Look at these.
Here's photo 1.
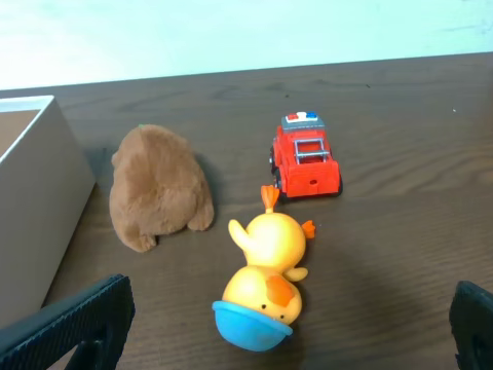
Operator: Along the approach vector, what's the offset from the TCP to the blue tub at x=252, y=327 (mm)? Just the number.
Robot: 76
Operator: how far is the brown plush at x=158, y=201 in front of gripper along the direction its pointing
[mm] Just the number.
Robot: 173
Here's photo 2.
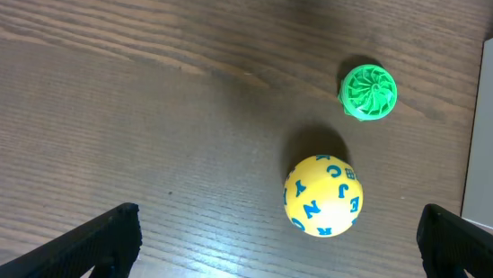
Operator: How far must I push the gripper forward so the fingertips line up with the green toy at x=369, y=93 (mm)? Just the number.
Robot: 175
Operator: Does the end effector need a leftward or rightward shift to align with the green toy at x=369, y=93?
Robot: right
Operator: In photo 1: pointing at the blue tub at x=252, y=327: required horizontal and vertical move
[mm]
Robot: 21 to the left, 92 down
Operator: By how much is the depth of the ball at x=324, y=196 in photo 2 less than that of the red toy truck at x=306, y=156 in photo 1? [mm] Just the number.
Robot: 89
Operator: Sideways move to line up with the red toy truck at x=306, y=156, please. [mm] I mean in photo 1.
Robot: 17 to the right
